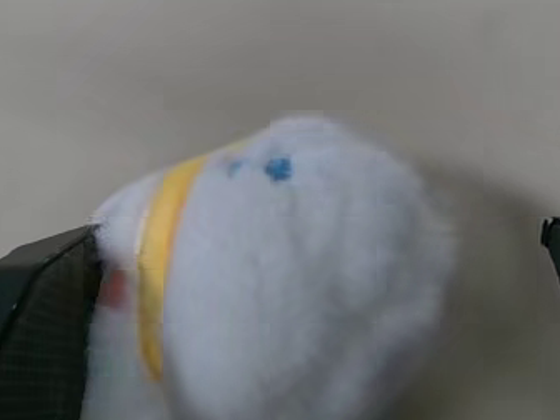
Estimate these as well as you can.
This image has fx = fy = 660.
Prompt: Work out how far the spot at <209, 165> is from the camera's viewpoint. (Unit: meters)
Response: 0.094 m

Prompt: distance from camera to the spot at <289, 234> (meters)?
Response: 0.092 m

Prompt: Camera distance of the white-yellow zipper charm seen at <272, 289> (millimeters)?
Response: 90 mm

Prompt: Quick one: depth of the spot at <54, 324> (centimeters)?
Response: 7.7 cm

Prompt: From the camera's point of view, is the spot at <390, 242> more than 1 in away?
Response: yes

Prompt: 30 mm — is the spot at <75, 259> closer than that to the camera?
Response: no

